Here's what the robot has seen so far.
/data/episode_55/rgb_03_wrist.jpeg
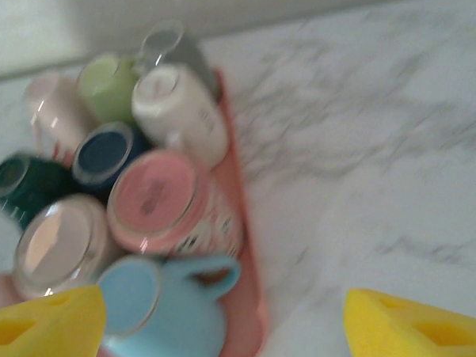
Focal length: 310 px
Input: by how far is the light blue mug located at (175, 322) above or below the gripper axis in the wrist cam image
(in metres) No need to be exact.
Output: The light blue mug located at (175, 322) is 0.11 meters down.
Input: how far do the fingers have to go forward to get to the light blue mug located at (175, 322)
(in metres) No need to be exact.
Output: About 0.08 meters, forward only.
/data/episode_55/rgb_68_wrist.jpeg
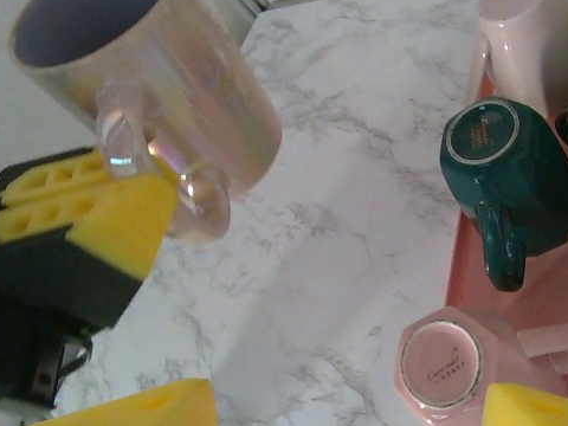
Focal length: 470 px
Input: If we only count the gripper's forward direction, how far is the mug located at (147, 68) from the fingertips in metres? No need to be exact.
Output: The mug located at (147, 68) is 0.12 meters ahead.
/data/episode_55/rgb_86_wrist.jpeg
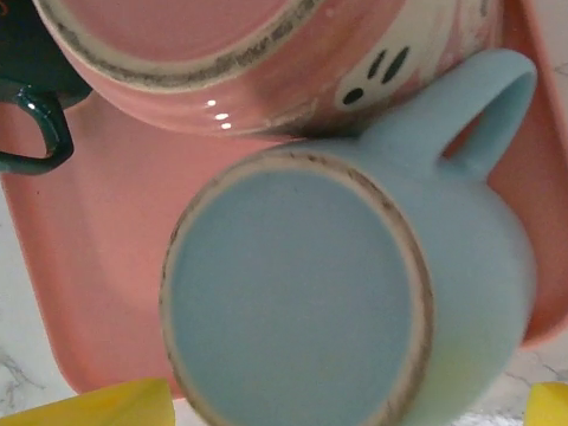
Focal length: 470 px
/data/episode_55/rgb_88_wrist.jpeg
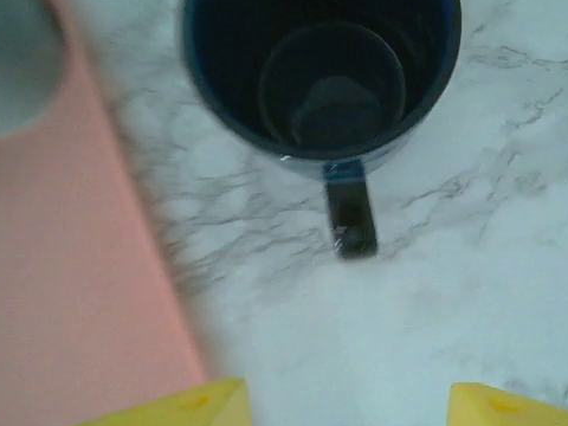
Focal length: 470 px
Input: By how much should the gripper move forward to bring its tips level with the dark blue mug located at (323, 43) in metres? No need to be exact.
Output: 0.17 meters or so.
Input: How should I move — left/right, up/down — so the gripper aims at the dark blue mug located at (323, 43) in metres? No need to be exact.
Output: Translate 0.01 meters left and 0.06 meters up.
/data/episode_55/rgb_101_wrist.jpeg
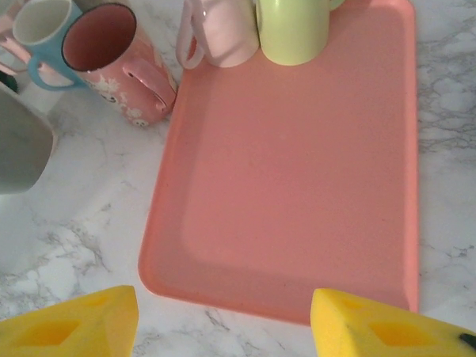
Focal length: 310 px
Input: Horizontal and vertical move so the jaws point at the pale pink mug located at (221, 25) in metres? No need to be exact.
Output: Move 0.01 meters left and 0.09 meters up to align with the pale pink mug located at (221, 25).
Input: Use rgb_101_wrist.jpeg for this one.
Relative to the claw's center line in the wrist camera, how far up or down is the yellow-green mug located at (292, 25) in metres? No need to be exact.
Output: I'd say 0.09 meters up.
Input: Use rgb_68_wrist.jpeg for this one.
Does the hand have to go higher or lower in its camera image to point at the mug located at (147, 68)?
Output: Move up in the image.
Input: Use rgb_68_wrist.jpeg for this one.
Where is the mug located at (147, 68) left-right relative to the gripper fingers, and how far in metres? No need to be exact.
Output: Should be 0.08 meters left.
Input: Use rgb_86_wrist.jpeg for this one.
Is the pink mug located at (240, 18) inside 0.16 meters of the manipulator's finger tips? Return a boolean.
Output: true
